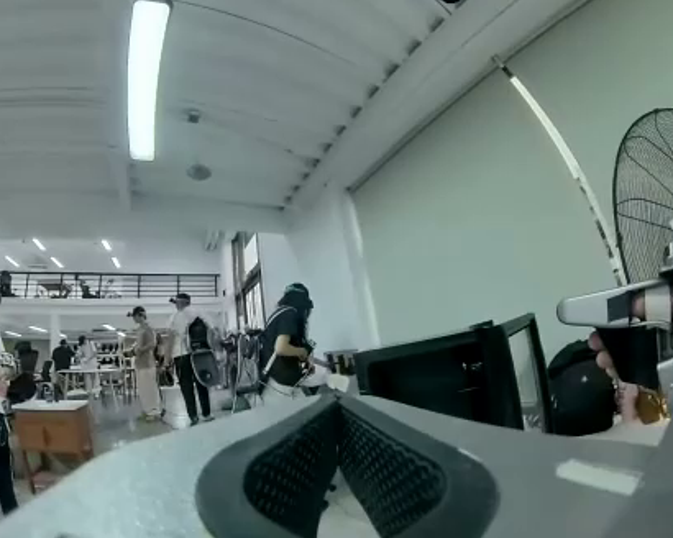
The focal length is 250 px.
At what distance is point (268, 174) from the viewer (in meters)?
2.607

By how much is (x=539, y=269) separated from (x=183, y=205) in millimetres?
3352

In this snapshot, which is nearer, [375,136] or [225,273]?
[375,136]

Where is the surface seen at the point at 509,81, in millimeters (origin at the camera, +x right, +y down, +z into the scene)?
(1152, -1260, 1221)

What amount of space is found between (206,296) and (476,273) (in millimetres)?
5351

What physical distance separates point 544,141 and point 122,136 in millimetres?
2957

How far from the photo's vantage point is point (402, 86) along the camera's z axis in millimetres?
1597

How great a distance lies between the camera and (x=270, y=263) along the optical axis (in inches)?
154.81

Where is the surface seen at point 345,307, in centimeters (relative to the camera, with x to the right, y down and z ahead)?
(8.5, 36.1, 228.8)

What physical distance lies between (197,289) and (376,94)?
5112mm

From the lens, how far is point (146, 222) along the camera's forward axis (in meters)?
2.382

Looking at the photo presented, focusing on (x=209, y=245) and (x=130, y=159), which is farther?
(x=209, y=245)

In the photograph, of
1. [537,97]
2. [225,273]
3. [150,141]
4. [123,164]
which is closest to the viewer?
[537,97]

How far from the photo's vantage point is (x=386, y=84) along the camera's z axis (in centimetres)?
172.2

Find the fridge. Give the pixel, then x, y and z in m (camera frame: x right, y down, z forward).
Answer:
(453,376), at (0.342, 0.312, 0.646)

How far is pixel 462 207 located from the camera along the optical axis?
62.26 inches

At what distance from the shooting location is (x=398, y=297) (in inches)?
79.78

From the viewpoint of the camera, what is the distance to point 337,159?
89.52 inches
